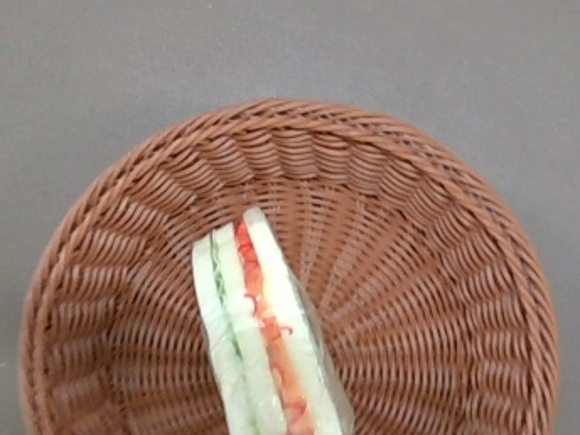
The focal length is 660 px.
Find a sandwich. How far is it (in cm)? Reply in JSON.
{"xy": [267, 351], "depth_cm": 30.6}
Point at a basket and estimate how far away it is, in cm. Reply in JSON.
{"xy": [496, 402], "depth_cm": 37.8}
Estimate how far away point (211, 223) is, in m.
0.38
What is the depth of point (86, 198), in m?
0.34
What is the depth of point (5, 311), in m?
0.40
